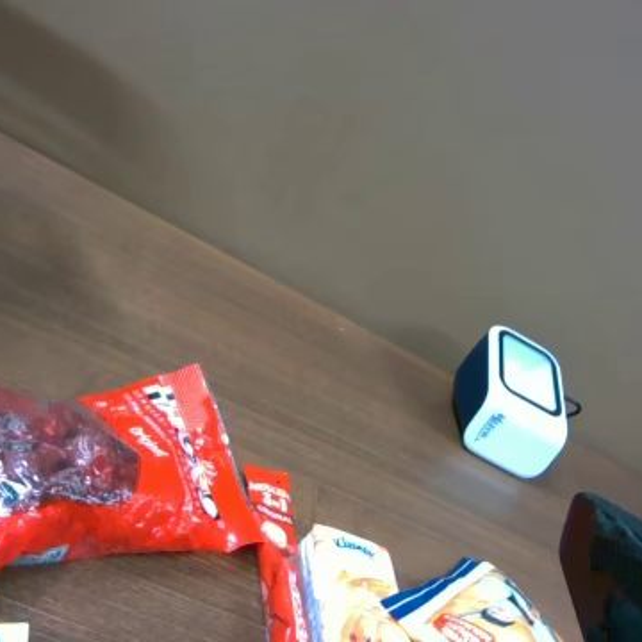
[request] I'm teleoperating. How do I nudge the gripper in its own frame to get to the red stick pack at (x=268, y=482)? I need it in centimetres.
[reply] 0.5 left, 17.5 down, 20.8 forward
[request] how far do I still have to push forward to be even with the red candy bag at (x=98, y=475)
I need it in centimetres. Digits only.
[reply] 13.2
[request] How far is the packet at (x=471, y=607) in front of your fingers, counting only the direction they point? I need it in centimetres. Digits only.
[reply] 14.5
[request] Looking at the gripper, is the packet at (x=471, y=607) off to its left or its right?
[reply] right
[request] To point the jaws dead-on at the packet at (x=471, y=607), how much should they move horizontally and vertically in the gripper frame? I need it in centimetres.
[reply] 10.8 right, 20.8 down
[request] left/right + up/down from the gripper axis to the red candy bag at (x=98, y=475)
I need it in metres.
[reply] 0.079 left, 0.104 down
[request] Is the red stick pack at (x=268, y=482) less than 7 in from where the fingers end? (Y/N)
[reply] N
